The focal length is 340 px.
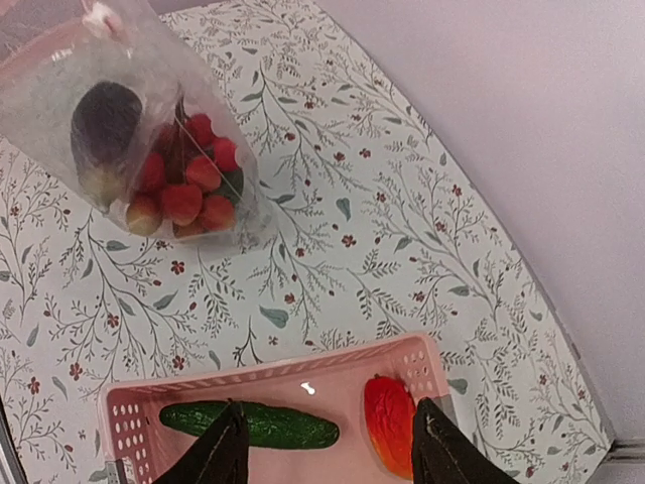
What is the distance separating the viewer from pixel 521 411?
35.2cm

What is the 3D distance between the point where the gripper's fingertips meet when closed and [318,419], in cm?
22.9

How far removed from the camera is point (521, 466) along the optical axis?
1.049 feet

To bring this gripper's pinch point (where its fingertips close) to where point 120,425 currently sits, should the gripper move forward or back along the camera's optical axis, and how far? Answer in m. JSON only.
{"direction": "forward", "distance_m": 0.130}

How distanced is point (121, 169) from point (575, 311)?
577 millimetres

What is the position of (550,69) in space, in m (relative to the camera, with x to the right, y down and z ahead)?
(0.273, -0.205, 0.317)

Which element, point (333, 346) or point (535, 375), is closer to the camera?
point (333, 346)

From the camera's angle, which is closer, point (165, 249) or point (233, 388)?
point (233, 388)

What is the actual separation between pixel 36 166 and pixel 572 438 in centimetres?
86.6

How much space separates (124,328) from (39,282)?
0.439ft

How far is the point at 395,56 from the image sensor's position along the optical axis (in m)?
0.538

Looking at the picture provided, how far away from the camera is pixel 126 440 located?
225 millimetres

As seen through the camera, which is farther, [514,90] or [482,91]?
[482,91]

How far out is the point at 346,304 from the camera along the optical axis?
1.234ft

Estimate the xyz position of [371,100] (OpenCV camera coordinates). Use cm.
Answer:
(7.8, -22.7, 52.8)

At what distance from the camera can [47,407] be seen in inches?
10.14

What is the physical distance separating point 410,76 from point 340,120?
6.43 inches

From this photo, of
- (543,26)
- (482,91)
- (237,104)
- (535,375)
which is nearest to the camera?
(543,26)

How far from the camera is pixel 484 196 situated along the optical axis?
19.58 inches

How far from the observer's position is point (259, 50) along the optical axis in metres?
0.541

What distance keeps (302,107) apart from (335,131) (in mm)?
65

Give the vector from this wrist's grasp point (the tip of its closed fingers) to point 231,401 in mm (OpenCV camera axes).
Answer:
(-90, 102, 201)

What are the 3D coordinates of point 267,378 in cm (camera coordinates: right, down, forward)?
(-5.6, 13.9, 32.1)

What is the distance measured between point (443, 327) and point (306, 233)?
0.199 m

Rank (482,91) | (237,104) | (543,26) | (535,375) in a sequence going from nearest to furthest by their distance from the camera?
(543,26), (535,375), (482,91), (237,104)

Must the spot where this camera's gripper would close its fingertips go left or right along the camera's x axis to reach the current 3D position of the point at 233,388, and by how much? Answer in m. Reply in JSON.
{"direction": "left", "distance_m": 0.092}

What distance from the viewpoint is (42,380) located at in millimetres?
268
